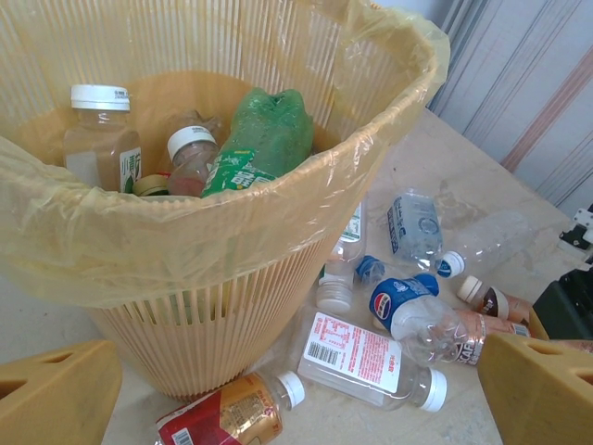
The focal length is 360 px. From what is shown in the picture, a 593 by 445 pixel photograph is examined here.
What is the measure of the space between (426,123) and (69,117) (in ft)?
2.132

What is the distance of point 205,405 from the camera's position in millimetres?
290

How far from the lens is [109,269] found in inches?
4.58

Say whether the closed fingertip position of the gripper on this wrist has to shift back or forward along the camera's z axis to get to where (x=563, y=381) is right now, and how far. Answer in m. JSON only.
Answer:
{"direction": "back", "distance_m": 0.030}

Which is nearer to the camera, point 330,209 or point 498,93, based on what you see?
point 330,209

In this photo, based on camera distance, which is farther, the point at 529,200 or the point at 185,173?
the point at 529,200

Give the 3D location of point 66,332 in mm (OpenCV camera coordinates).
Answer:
(-229, 113, 361)

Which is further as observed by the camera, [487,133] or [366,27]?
[487,133]

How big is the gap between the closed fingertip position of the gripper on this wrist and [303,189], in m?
0.054

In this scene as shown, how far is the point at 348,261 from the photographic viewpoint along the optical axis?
1.399 ft

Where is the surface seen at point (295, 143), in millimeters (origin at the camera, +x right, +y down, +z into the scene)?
(2, -53, 249)

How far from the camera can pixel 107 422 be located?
9.1 cm

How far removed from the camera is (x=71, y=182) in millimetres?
108

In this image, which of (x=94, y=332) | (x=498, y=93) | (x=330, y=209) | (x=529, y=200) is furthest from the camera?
(x=498, y=93)

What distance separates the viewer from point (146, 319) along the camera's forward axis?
0.583ft

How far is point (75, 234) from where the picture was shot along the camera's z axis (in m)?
0.101

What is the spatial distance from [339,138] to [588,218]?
1.042 feet

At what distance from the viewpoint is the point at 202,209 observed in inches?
4.15

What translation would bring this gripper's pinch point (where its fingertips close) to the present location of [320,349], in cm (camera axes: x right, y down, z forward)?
(2.5, 9.0, 25.3)

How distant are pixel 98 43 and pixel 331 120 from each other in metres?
0.190

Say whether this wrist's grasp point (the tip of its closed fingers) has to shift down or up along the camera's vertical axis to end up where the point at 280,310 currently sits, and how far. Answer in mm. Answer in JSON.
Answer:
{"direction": "down", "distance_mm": 31}

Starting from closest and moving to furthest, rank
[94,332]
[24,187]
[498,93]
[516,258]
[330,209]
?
[24,187] < [330,209] < [94,332] < [516,258] < [498,93]

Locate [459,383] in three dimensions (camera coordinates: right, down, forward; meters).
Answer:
(0.183, 0.180, 0.394)

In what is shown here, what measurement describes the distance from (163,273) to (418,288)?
1.019 ft

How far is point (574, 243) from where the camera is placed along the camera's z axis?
40.5cm

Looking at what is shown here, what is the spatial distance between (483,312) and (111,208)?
449mm

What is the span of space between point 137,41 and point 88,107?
0.073 m
